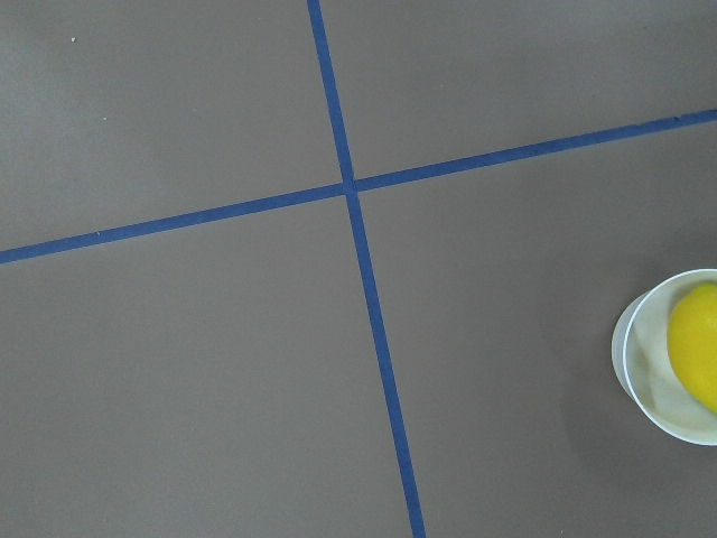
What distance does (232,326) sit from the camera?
41.7 centimetres

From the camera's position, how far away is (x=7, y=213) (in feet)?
1.407

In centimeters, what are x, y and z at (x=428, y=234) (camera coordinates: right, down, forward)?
(5.6, -2.9, 41.7)

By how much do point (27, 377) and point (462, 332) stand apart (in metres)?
0.352

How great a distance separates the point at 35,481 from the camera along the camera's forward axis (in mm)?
413

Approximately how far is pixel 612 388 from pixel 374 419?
0.612ft

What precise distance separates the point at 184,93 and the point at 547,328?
13.83 inches

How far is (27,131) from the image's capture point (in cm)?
43.3

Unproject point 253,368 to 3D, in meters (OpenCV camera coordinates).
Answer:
(-0.083, 0.077, 0.414)

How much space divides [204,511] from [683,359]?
1.259 ft

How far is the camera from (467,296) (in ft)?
1.354

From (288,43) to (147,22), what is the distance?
121 mm

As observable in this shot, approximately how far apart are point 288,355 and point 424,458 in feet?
0.436

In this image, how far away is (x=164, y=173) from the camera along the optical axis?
0.427 metres

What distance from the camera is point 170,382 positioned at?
0.415 meters

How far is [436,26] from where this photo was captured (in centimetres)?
42.8

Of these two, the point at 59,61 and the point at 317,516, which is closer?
the point at 317,516

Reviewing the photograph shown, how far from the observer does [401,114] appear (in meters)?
0.424

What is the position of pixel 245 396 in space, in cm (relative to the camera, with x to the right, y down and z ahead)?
(-8.9, 9.9, 41.3)
